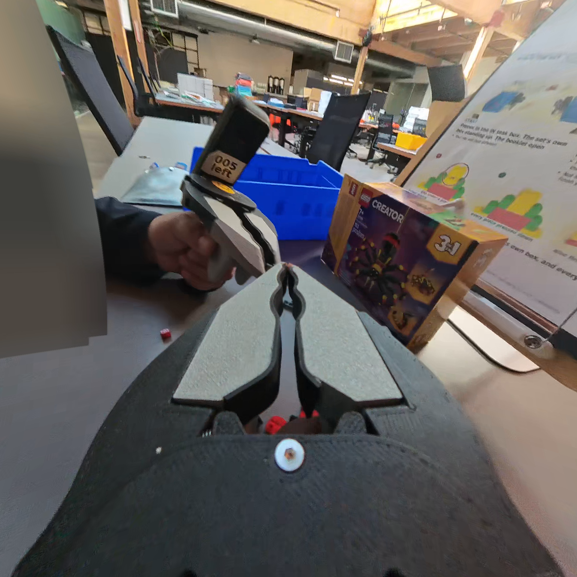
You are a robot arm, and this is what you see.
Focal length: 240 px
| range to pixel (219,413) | 6.2cm |
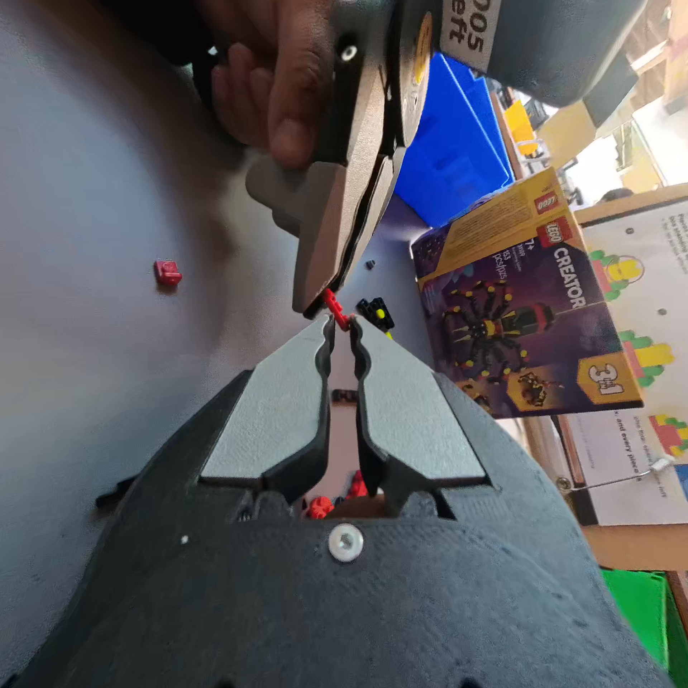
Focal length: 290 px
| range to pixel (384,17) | 10.7cm |
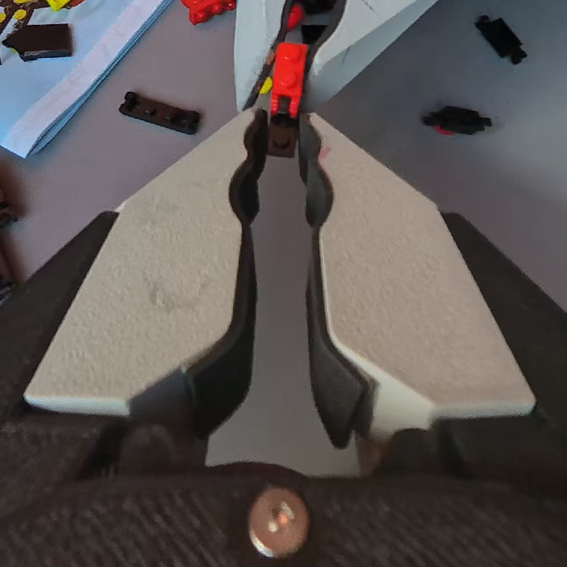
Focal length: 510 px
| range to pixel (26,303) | 8.0cm |
